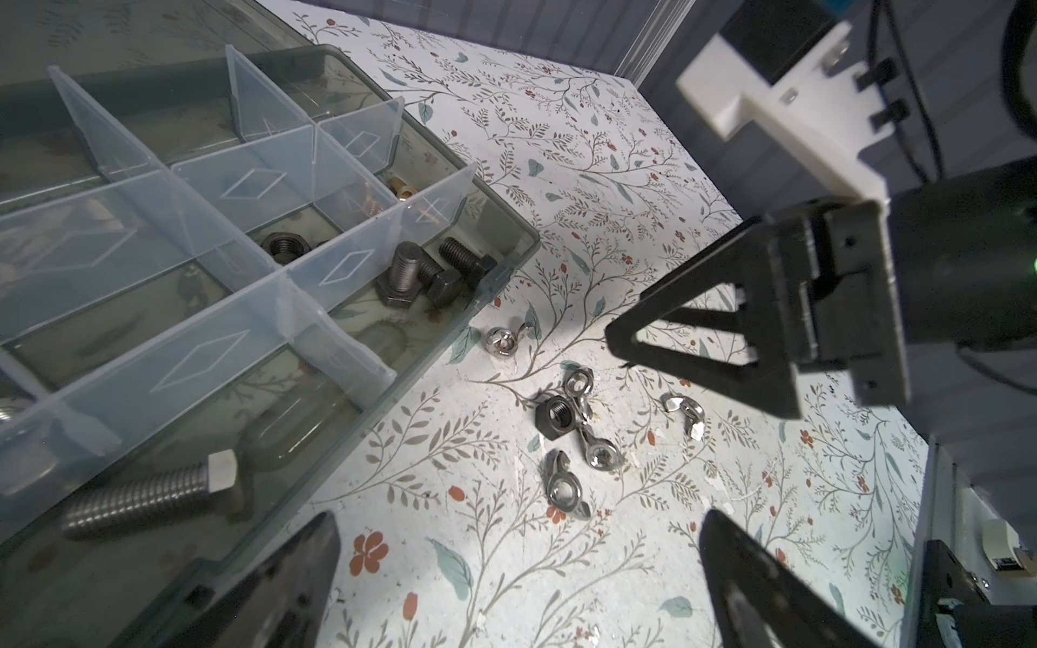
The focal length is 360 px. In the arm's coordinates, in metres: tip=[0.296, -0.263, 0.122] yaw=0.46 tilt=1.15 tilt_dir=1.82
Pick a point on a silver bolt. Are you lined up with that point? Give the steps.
Silver bolt: at (150, 494)
Going straight down, the gripper lands at: (423, 566)
Error right in the image: about -0.106 m
Error up in the image: about 0.014 m
Image right, in the arm's axes = (cos(yaw), sin(yaw)) = (cos(0.46), sin(0.46)) = (0.896, 0.444)
Image up, in the arm's axes = (-sin(yaw), cos(yaw)) = (-0.444, 0.896)
Move = error right * image right + error up * image up = -0.106 * (0.896, 0.444) + 0.014 * (-0.444, 0.896) = (-0.101, -0.035) m
New position = tip + move = (0.296, -0.263) + (-0.101, -0.035) = (0.195, -0.298) m
Length of the move = sqrt((-0.101)^2 + (-0.035)^2) = 0.107 m
Lined up (within 0.02 m)? 0.107 >= 0.02, so no
